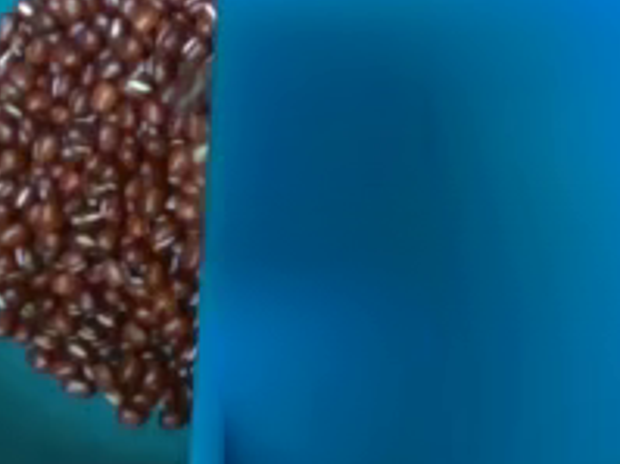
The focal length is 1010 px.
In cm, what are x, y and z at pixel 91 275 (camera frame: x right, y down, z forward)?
(-5.3, 1.1, 24.1)

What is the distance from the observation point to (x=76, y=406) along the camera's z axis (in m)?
0.241

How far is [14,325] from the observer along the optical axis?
24.3cm

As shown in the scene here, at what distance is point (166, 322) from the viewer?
242mm

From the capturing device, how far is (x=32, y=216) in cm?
24.0

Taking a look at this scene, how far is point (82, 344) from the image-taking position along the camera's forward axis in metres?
0.242

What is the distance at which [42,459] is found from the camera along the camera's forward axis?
0.726 ft

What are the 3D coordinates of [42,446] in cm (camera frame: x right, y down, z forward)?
(-6.2, 4.9, 22.5)

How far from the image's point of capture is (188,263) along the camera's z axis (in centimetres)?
24.1

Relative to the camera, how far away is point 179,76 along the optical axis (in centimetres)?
24.0

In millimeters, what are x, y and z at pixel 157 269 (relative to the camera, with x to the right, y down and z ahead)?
(-37, 9, 241)

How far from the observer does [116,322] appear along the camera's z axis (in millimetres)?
242
